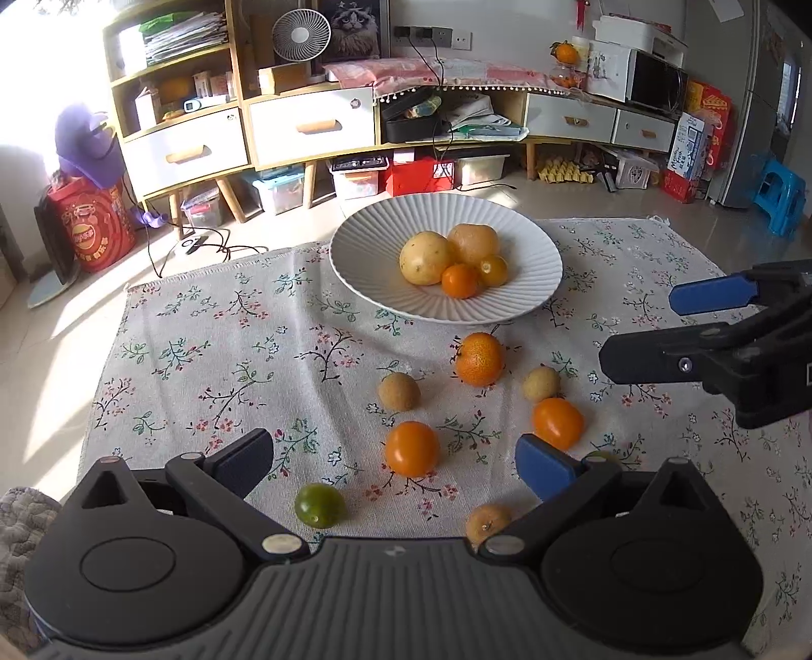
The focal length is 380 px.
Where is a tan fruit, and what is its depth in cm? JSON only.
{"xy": [486, 523], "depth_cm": 17.9}
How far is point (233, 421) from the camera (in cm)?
24.1
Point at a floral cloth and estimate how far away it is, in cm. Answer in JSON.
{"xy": [213, 366], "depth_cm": 27.7}
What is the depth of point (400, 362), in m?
0.280
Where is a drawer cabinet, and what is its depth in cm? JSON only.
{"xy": [315, 127], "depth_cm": 94.4}
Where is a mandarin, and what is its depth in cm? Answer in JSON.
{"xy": [480, 359], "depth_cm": 24.9}
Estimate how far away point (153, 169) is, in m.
0.845
